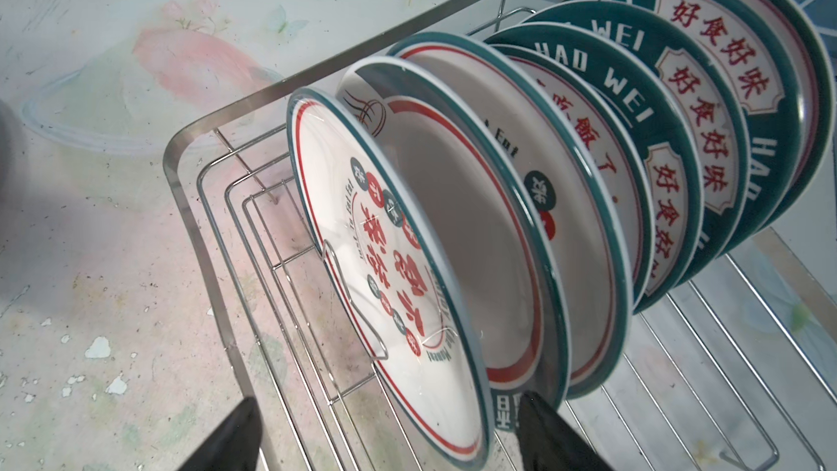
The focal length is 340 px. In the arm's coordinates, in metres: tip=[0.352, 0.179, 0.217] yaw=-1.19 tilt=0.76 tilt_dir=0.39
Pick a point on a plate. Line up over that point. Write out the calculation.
Plate: at (378, 244)
Where the gripper would land: (383, 365)
Error right in the picture ≈ -0.002 m
Error up in the picture ≈ 0.058 m
Picture right, in the arm's axes = (cos(yaw), sin(yaw)) = (cos(-1.19), sin(-1.19)) = (0.372, -0.928)
Picture up, in the arm's axes = (-sin(yaw), cos(yaw)) = (0.928, 0.372)
Move = error right * picture right + error up * picture up = -0.002 * (0.372, -0.928) + 0.058 * (0.928, 0.372) = (0.053, 0.023) m
New position = tip + move = (0.352, 0.179) + (0.053, 0.023) = (0.405, 0.202) m
Distance to move = sqrt(0.053^2 + 0.023^2) = 0.058 m
Already lined up (within 0.02 m)? 0.058 >= 0.02, so no
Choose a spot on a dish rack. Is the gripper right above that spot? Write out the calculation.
Dish rack: at (708, 433)
Where the gripper would land: (383, 365)
Error right in the picture ≈ 0.269 m
Error up in the picture ≈ -0.059 m
Picture right, in the arm's axes = (cos(yaw), sin(yaw)) = (cos(-1.19), sin(-1.19)) = (0.372, -0.928)
Picture up, in the arm's axes = (-sin(yaw), cos(yaw)) = (0.928, 0.372)
Move = error right * picture right + error up * picture up = 0.269 * (0.372, -0.928) + (-0.059) * (0.928, 0.372) = (0.045, -0.272) m
New position = tip + move = (0.352, 0.179) + (0.045, -0.272) = (0.397, -0.093) m
Distance to move = sqrt(0.045^2 + (-0.272)^2) = 0.276 m
Lined up (within 0.02 m)? 0.276 >= 0.02, so no
